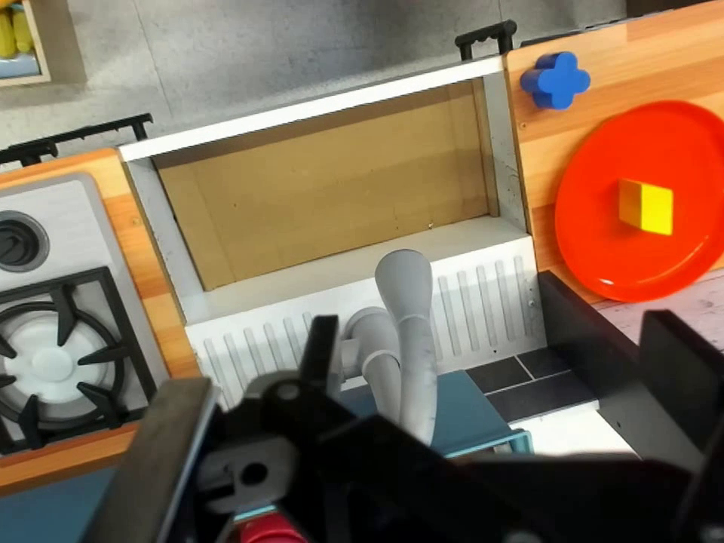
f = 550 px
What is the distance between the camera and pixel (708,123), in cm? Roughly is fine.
45
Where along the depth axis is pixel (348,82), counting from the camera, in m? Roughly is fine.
0.98
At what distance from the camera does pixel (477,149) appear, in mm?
566
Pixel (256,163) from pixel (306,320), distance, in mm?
167
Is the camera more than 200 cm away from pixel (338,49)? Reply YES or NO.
NO
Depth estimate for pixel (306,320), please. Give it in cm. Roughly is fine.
52
